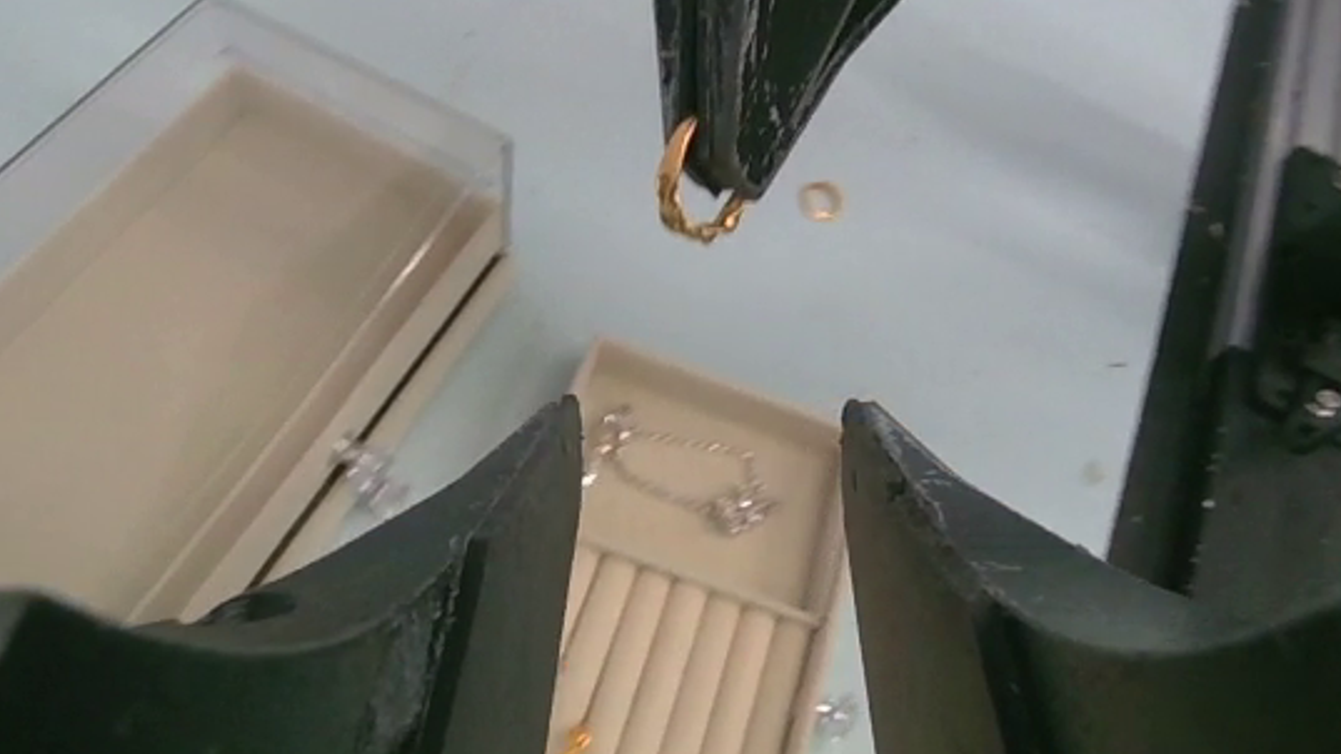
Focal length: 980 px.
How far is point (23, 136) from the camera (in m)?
0.446
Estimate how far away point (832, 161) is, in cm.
53.5
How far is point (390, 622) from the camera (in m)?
0.069
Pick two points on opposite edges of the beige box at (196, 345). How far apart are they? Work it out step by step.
Physical size ≈ 16.6 cm
Edges: (28, 149), (338, 511)
Size in pixels = √((338 - 28)² + (511 - 149)²) = 477 px
